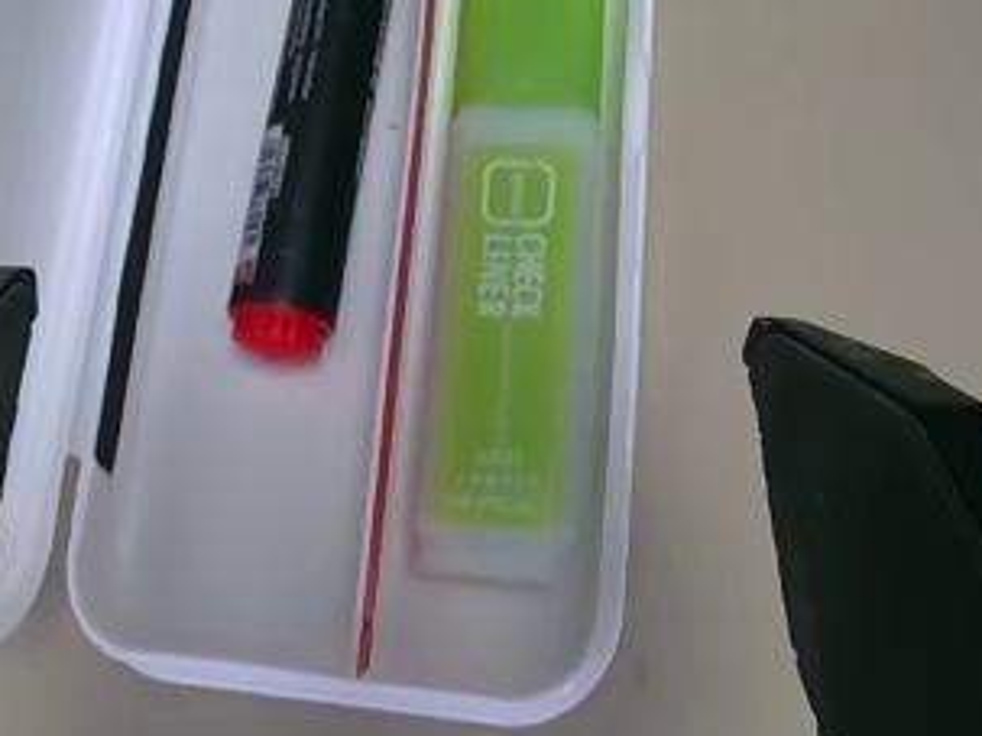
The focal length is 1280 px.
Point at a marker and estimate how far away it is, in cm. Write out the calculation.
Position in the image: (319, 47)
Edge pixels: (286, 40), (378, 59)
Size in the image = sqrt((378 - 286)^2 + (59 - 40)^2) = 94 px
Real size: about 1.7 cm
Distance from the camera = focal length * real size / size in the image = 1280 * 1.7 / 94 = 23.1 cm
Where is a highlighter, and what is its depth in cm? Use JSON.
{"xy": [516, 257], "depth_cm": 20.9}
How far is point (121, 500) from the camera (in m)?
0.216
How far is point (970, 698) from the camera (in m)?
0.083
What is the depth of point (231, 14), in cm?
24.5
